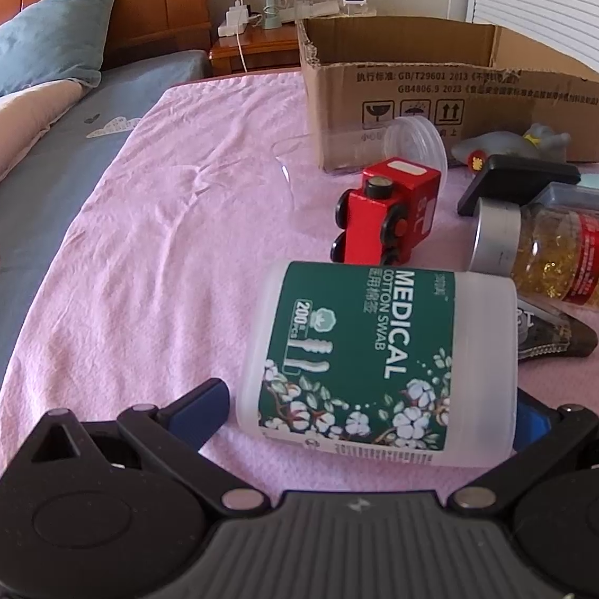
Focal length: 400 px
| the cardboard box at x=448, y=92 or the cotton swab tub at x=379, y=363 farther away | cardboard box |
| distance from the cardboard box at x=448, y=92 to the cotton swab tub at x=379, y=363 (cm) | 19.1 |
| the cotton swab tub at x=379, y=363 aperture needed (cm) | 8.0 |
